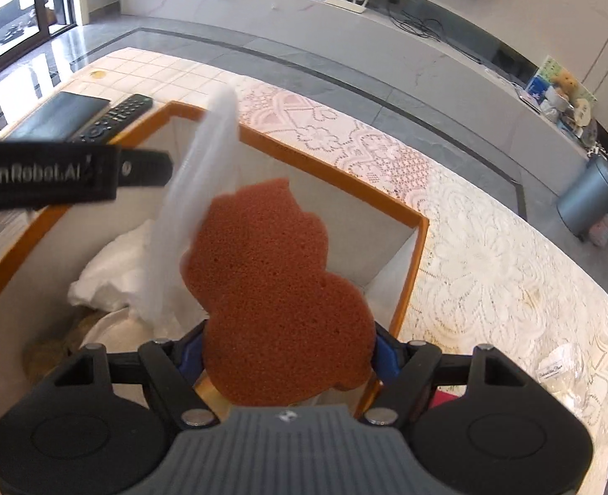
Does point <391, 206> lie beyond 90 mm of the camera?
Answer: yes
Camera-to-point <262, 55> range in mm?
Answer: Looks like 1283 mm.
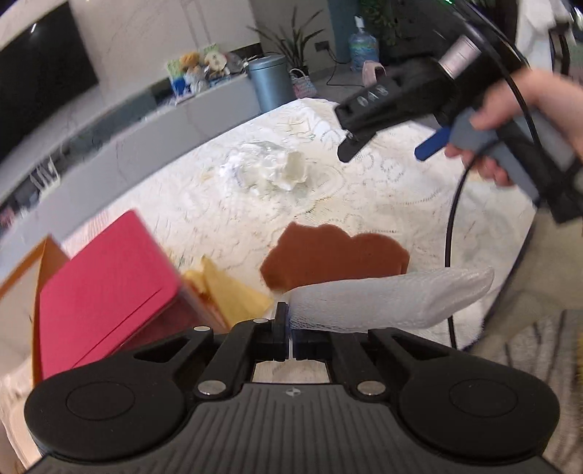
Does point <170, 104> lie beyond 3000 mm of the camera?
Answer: no
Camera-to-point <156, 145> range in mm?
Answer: Looks like 1393 mm.
